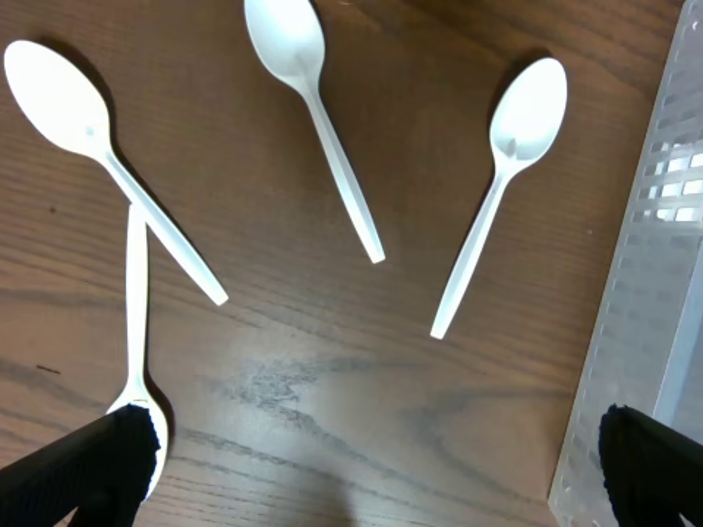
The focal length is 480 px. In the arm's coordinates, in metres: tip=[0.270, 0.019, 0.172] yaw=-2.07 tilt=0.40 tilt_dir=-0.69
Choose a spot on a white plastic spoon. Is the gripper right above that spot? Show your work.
White plastic spoon: at (62, 103)
Spot straight below the gripper: (346, 303)
Error right in the image ≈ -0.152 m
Error up in the image ≈ 0.109 m
Image right, in the arm's axes = (cos(yaw), sin(yaw)) = (cos(-2.07), sin(-2.07)) = (-0.479, -0.878)
Image up, in the arm's axes = (-sin(yaw), cos(yaw)) = (0.878, -0.479)
Move = error right × image right + error up × image up = -0.152 × (-0.479, -0.878) + 0.109 × (0.878, -0.479) = (0.169, 0.081) m
Goal = tip + move = (0.270, 0.019) + (0.169, 0.081) = (0.439, 0.100) m
Distance to move = √(0.169² + 0.081²) = 0.187 m
Lined up (within 0.02 m)? 0.187 ≥ 0.02, so no
